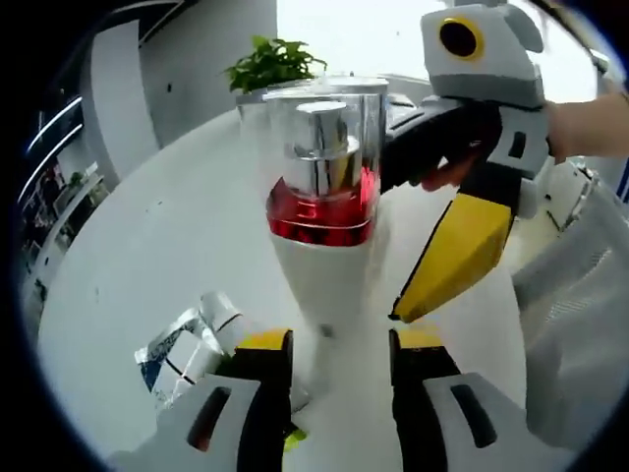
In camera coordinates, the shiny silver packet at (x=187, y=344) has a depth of 11.8 cm.
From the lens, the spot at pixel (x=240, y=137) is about 53.6 cm away.
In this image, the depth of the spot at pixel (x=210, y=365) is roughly 11.7 cm.
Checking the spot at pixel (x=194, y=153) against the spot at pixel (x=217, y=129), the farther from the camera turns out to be the spot at pixel (x=217, y=129).
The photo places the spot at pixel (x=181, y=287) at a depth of 18.7 cm.
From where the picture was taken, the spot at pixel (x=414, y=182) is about 12.3 cm away.
